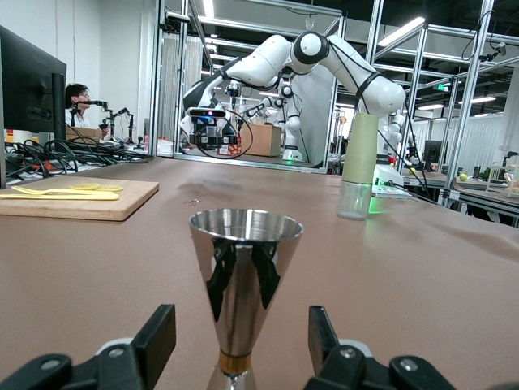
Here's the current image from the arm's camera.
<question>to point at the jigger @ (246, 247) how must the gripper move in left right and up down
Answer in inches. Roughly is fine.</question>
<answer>right: 0 inches; up: 2 inches</answer>
